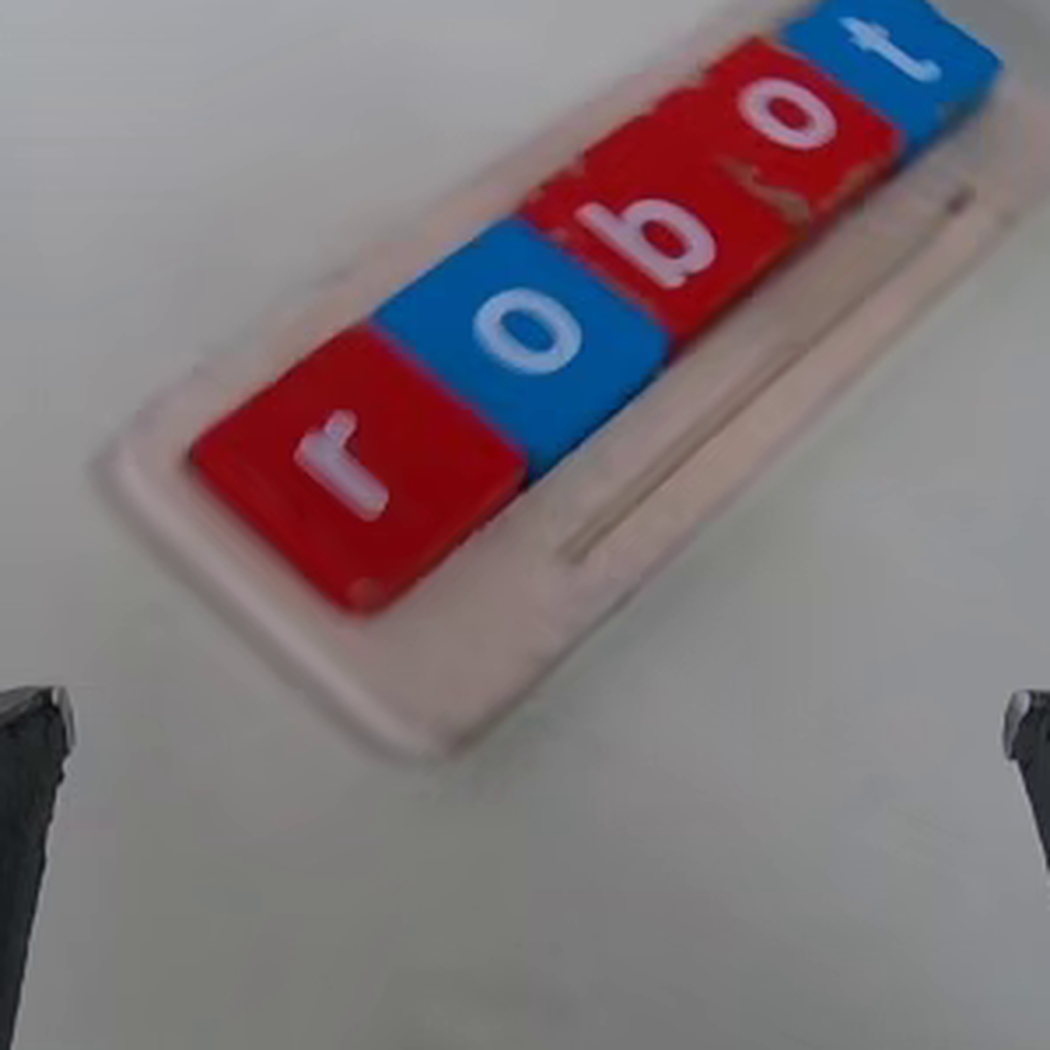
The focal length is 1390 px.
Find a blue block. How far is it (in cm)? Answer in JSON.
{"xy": [537, 344], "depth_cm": 18.2}
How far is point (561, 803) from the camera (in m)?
0.15
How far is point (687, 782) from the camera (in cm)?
15.3
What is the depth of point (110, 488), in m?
0.16
